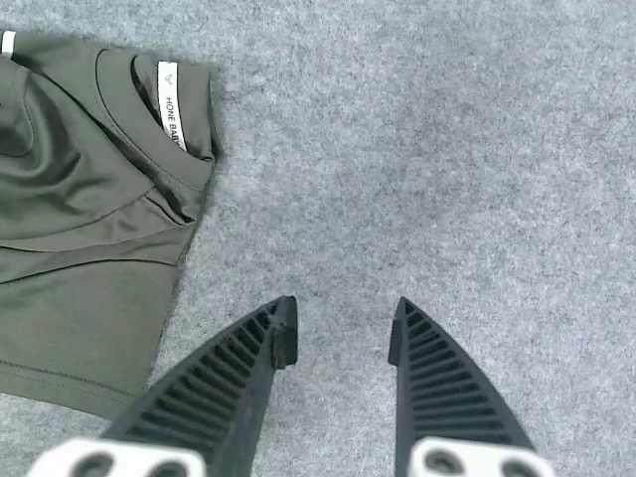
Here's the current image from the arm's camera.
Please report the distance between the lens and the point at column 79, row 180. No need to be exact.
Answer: 255mm
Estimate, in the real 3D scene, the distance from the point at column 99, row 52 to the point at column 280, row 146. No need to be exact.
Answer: 115mm
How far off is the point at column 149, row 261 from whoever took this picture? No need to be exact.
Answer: 274mm
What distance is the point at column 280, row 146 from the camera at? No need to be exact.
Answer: 286mm
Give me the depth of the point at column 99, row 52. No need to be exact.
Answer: 258mm
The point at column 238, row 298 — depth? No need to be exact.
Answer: 287mm
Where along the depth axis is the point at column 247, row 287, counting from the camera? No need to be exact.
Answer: 288mm
